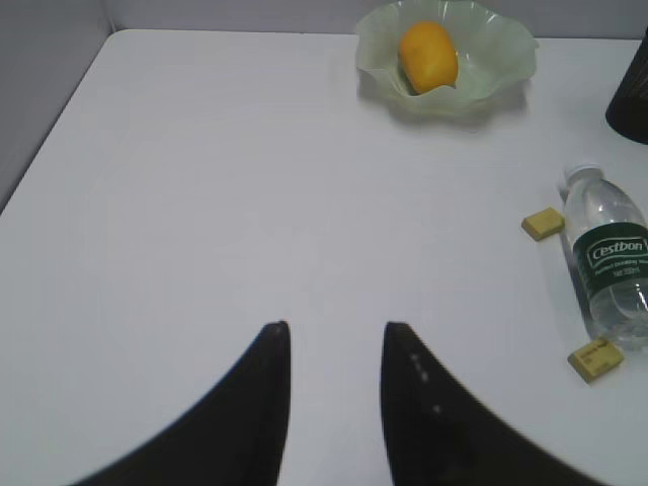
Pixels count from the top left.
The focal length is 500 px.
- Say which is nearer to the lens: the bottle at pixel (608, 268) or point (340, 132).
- the bottle at pixel (608, 268)
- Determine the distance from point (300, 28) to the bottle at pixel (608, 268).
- 492 mm
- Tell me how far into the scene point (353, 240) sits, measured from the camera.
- 444 mm
